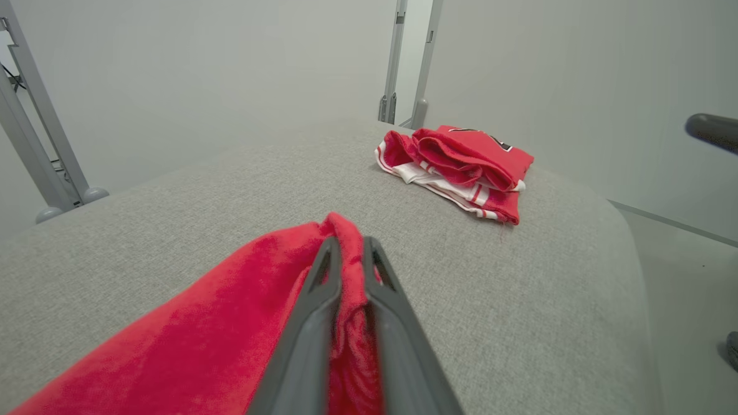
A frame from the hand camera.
Seen from the camera, of the spot at pixel (252,209) and the spot at pixel (604,404) the further one is the spot at pixel (252,209).
The distance from the camera to the spot at pixel (146,168) is 564 mm.
The spot at pixel (484,351) lies at roughly 197 mm from the camera.
The scene depth at the spot at pixel (483,274) is 262 mm.
In the real scene, the spot at pixel (483,274) and the spot at pixel (581,270) are separated by 112 mm, point to point.
